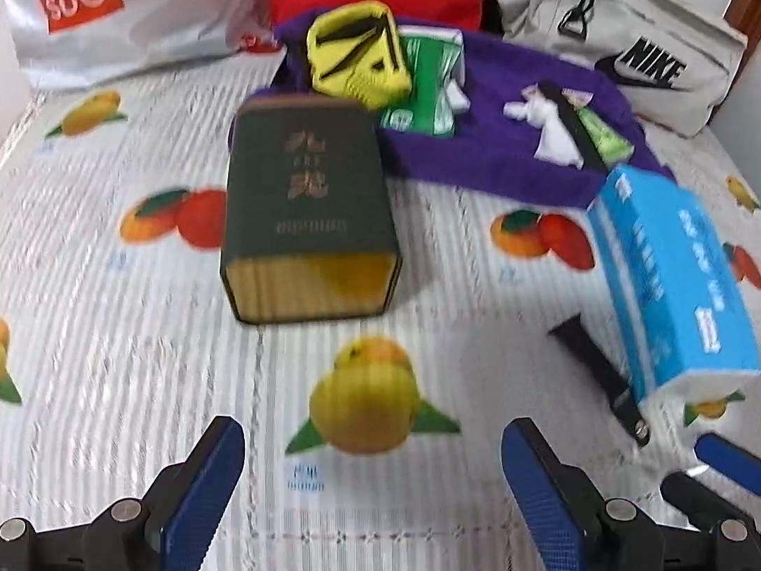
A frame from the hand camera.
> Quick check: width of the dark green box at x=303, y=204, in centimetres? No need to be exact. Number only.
8
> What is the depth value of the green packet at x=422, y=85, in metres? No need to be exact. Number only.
0.28
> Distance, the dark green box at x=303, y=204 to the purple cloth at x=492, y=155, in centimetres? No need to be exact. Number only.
15
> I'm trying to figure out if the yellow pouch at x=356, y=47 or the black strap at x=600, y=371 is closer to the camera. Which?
black strap
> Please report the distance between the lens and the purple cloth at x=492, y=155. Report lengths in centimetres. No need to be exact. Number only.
27
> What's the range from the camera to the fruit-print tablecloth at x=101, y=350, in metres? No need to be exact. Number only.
0.20
